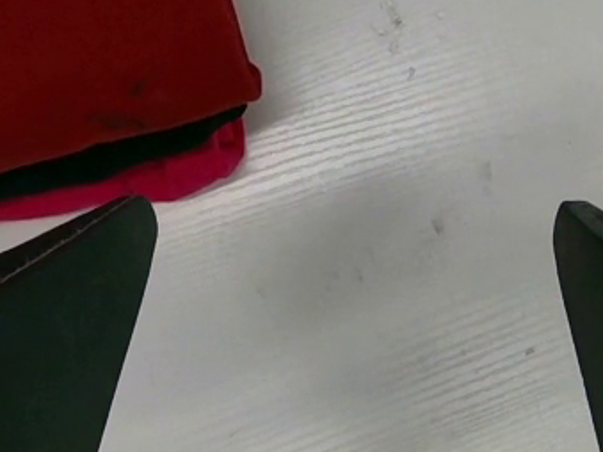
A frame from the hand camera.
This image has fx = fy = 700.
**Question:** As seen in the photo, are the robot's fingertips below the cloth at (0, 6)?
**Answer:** Yes

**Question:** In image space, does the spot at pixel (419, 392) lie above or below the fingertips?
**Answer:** Below

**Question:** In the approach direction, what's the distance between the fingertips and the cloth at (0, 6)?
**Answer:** 7.3 cm

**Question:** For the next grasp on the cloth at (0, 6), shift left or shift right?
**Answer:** Left

